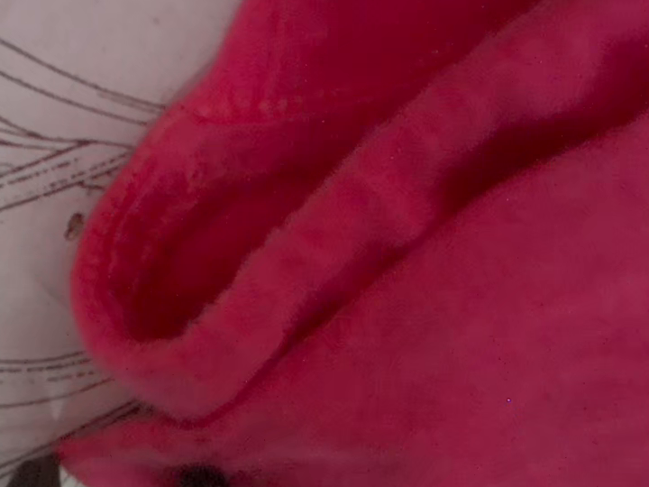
Along the viewing direction, how far away is the surface at [114, 327]? -> 83 millimeters
Along the viewing direction, how far away is the surface at [183, 438]? -> 91 millimeters
Along the viewing direction, how far away is the surface at [132, 314]? -> 85 millimeters
